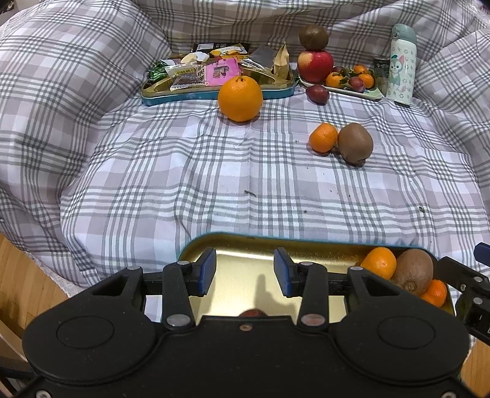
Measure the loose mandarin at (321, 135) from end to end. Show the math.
Physical size ≈ 3.4 cm
Edge pixels: (314, 129), (333, 147)
Size in the image = sqrt((333 - 314)^2 + (147 - 129)^2) = 26 px
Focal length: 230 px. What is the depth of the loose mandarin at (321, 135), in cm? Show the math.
Depth = focal length * physical size / size in the image = 230 * 3.4 / 26 = 30.1 cm
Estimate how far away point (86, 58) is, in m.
0.267
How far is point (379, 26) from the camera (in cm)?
33.5
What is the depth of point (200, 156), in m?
0.303
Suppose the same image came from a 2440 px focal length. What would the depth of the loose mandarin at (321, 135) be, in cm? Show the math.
Depth = focal length * physical size / size in the image = 2440 * 3.4 / 26 = 319.1 cm
